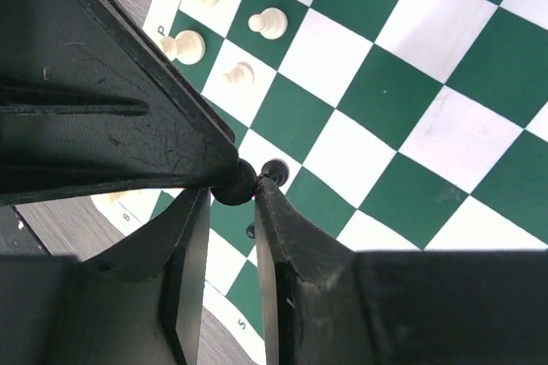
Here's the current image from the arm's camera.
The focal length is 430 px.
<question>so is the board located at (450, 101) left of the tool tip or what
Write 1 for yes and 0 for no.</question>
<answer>0</answer>
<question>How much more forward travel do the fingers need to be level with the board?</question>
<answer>Approx. 5.0 centimeters.</answer>
